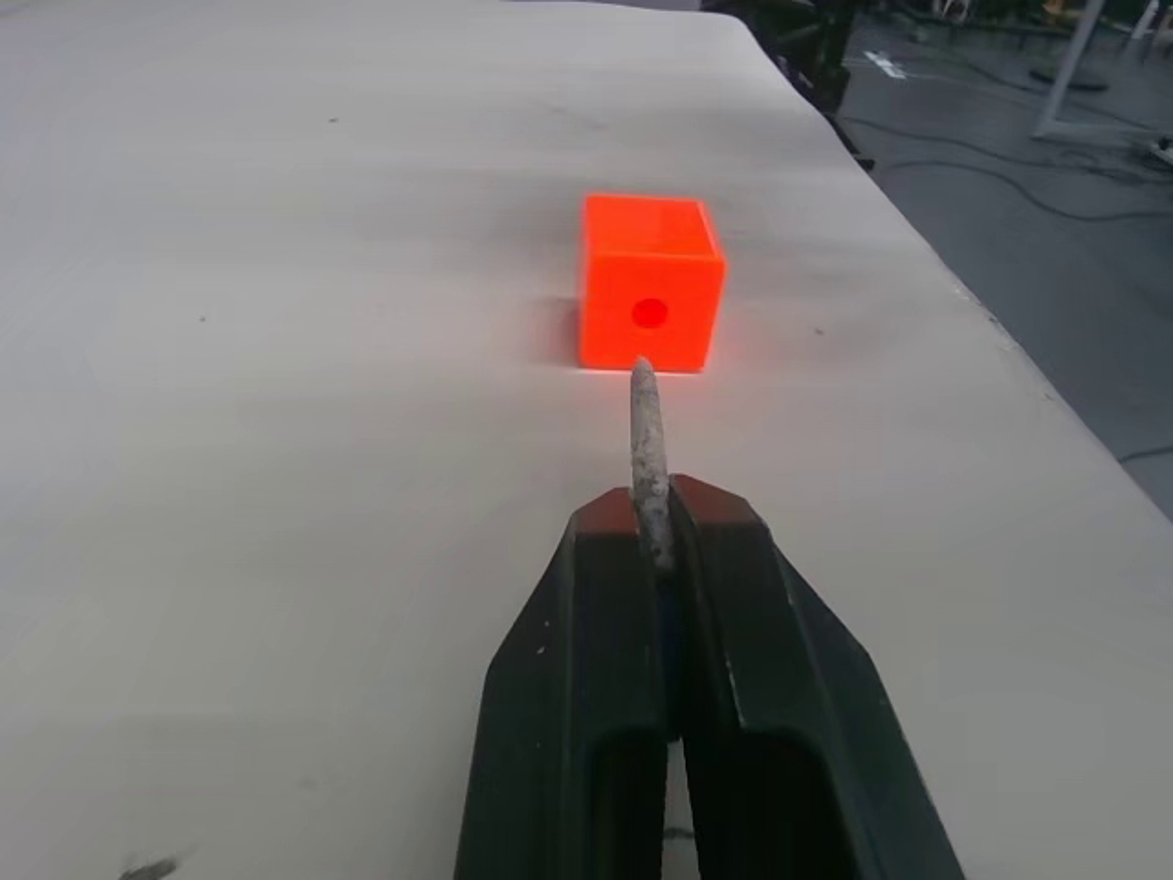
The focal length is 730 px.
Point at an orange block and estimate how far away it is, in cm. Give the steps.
Position in the image: (646, 283)
Edge pixels: (580, 280), (722, 286)
Span in the image = √((722 − 580)² + (286 − 280)²) = 142 px
Real span ≈ 2.9 cm
Distance = focal length × real span ÷ span in the image = 730 × 2.9 ÷ 142 = 14.9 cm
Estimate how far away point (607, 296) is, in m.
0.151
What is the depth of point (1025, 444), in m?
0.152
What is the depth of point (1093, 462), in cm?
15.0
